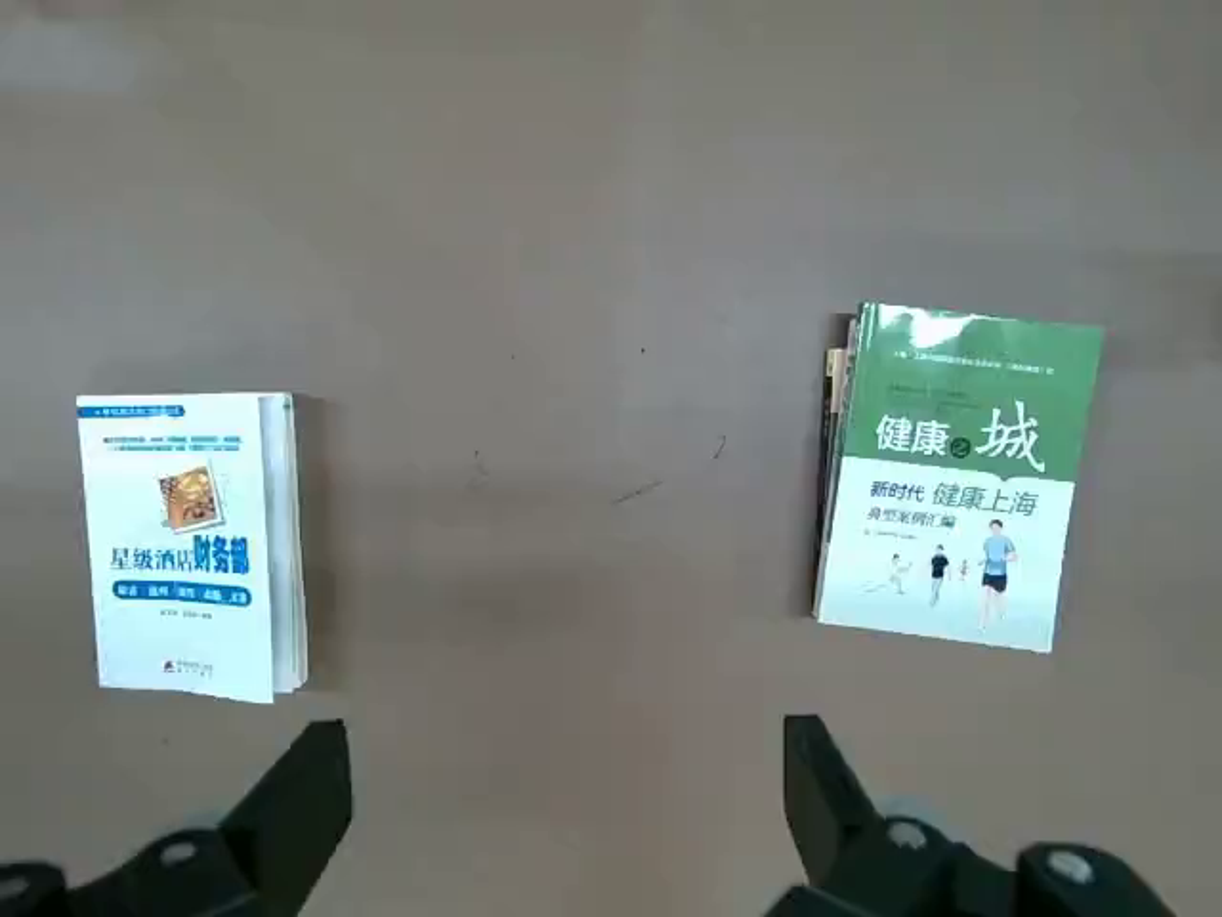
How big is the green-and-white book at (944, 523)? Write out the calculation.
Physical size ≈ 24.0 cm
Endpoints: (929, 636), (974, 314)
Size in the image = √((974 - 929)² + (636 - 314)²) = 325 px
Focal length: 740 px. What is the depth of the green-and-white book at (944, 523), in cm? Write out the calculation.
Depth = focal length · physical size / size in the image = 740 · 24.0 / 325 = 54.6 cm
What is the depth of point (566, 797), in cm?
61.3
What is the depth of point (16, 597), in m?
0.614
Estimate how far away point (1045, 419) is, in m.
0.534
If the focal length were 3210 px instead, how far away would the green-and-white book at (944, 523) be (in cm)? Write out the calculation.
Depth = focal length · physical size / size in the image = 3210 · 24.0 / 325 = 237.0 cm
